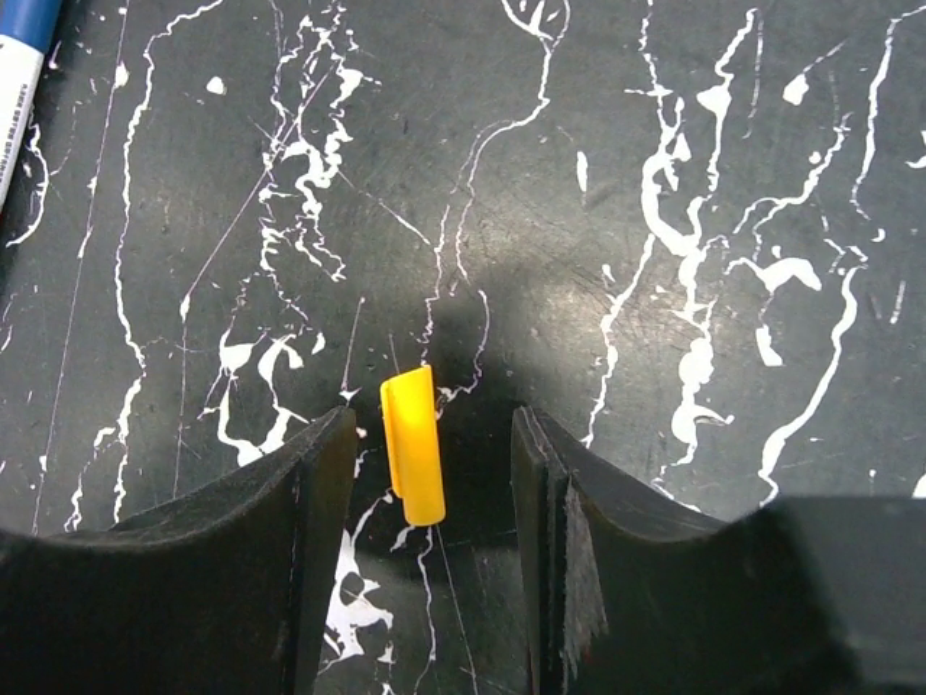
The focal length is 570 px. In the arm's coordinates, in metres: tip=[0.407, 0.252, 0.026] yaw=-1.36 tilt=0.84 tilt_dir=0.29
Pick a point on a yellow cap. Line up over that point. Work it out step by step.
Yellow cap: pixel (410, 416)
Spot straight below the gripper: (433, 416)
Offset right in the picture ≈ -0.005 m
Offset up in the picture ≈ 0.001 m
Picture right, in the arm's axes = (cos(yaw), sin(yaw)) = (cos(-1.36), sin(-1.36)) = (0.209, -0.978)
Picture up, in the arm's axes = (-sin(yaw), cos(yaw)) = (0.978, 0.209)
Move = offset right * picture right + offset up * picture up = -0.005 * (0.209, -0.978) + 0.001 * (0.978, 0.209) = (0.000, 0.005) m
Target = tip + move = (0.407, 0.252) + (0.000, 0.005) = (0.407, 0.257) m
Length of the move = sqrt(0.000^2 + 0.005^2) = 0.005 m
Lined up before the move (within 0.02 m)? 0.005 < 0.02, so yes
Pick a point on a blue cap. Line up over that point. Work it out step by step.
Blue cap: pixel (31, 22)
Spot straight below the gripper: (433, 416)
Offset right in the picture ≈ -0.104 m
Offset up in the picture ≈ 0.102 m
Picture right, in the arm's axes = (cos(yaw), sin(yaw)) = (cos(-1.36), sin(-1.36)) = (0.209, -0.978)
Picture up, in the arm's axes = (-sin(yaw), cos(yaw)) = (0.978, 0.209)
Move = offset right * picture right + offset up * picture up = -0.104 * (0.209, -0.978) + 0.102 * (0.978, 0.209) = (0.078, 0.123) m
Target = tip + move = (0.407, 0.252) + (0.078, 0.123) = (0.485, 0.375) m
Length of the move = sqrt(0.078^2 + 0.123^2) = 0.146 m
Lined up before the move (within 0.02 m)? 0.146 >= 0.02, so no
